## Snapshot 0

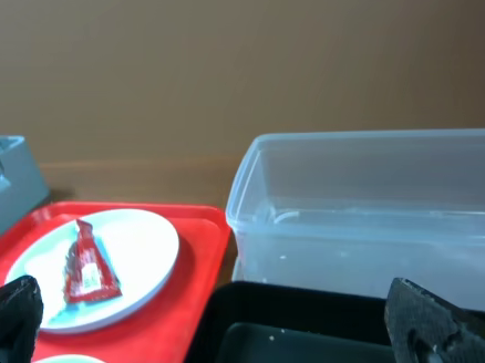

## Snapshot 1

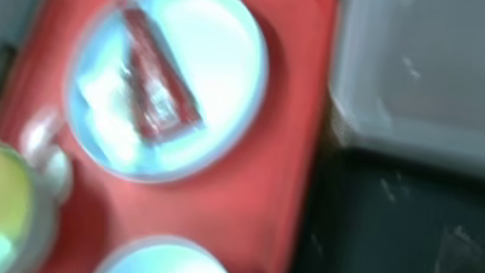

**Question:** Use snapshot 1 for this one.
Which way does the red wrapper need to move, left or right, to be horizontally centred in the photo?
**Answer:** right

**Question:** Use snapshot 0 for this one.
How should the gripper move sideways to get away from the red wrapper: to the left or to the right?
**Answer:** right

